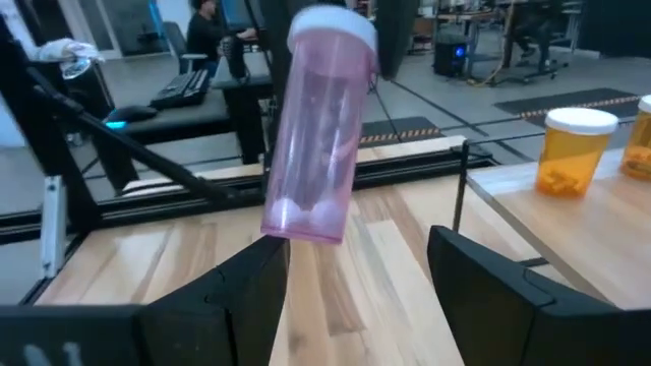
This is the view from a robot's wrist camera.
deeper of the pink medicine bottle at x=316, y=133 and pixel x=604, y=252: Pixel x=604, y=252.
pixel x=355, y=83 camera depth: 0.09 m.
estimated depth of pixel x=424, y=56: 5.48 m.
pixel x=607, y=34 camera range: 4.26 m.
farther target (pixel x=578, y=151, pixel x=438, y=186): Pixel x=438, y=186.
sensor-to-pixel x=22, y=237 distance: 0.54 m.
